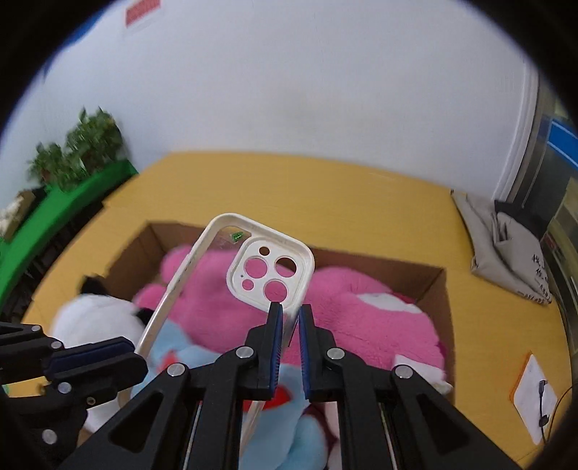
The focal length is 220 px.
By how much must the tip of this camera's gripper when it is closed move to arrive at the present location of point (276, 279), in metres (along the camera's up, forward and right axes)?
(0.019, 0.008, -0.010)

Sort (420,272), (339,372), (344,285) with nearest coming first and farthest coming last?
(339,372) < (344,285) < (420,272)

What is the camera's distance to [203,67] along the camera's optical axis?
0.50m

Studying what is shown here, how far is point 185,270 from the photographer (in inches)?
4.87

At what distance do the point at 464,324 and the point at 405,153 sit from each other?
20.59 inches

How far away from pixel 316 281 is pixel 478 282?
0.36 metres

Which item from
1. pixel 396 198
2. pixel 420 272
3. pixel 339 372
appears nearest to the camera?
pixel 339 372

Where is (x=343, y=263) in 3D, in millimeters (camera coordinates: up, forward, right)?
(-15, 263, 64)

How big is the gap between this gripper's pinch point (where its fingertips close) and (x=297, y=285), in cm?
1.7

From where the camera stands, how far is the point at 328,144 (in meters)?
0.63

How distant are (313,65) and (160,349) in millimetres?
689

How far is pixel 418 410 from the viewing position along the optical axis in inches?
1.65

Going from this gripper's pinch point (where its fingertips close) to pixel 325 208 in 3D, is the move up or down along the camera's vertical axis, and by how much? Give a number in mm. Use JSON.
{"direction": "up", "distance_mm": 126}

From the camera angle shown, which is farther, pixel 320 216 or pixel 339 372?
pixel 320 216

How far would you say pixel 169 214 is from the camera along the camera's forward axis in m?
0.45

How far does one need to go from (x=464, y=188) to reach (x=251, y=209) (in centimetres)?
69.3

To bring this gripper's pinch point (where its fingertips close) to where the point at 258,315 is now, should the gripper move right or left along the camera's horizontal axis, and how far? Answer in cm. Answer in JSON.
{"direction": "left", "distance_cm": 2.7}

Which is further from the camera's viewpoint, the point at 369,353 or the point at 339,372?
the point at 369,353

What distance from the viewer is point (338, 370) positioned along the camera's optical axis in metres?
0.07

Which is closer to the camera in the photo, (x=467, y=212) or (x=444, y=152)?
(x=467, y=212)

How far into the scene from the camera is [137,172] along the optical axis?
0.90 m

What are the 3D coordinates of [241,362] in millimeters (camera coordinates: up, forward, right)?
(-38, 68, -17)

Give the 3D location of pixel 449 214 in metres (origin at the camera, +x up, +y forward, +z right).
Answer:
(0.095, 0.473, 0.416)

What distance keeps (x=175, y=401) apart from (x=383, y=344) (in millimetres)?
138

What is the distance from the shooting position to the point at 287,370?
0.13 m

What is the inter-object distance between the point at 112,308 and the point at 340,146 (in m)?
0.68

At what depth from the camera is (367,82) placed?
0.46 metres
